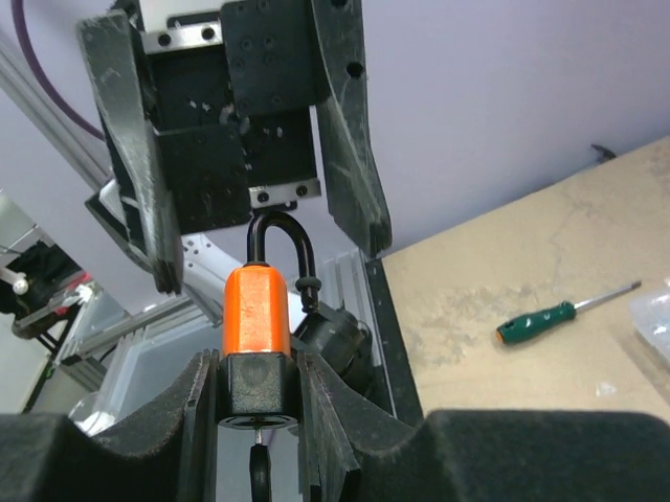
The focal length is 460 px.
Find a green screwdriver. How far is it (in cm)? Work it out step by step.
Pixel: (529, 324)
Endpoints: (499, 337), (640, 281)
Size in the image = √((640 − 499)² + (337 − 281)²) = 152 px
Real size ≈ 16.4 cm
Depth = focal length × real size / size in the image = 460 × 16.4 / 152 = 49.6 cm
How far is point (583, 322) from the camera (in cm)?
50.6
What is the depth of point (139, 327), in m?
1.151
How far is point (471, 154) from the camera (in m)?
0.698
